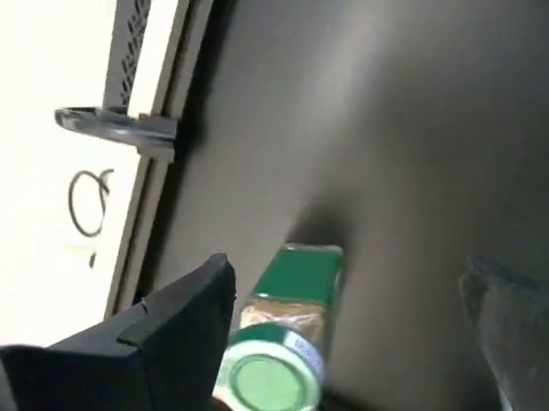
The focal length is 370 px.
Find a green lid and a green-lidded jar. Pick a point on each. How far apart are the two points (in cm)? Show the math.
Green lid: at (265, 378), depth ~ 13.8 cm
Green-lidded jar: at (276, 355), depth ~ 13.5 cm
Gap across the image ~ 1.1 cm
Depth gap = 13.8 - 13.5 = 0.3 cm
Straight-line distance = sqrt(gap across the image**2 + depth gap**2) = sqrt(1.1**2 + 0.3**2) = 1.1 cm
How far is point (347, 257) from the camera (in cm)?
23.9
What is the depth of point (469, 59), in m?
0.20
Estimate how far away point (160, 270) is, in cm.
26.3
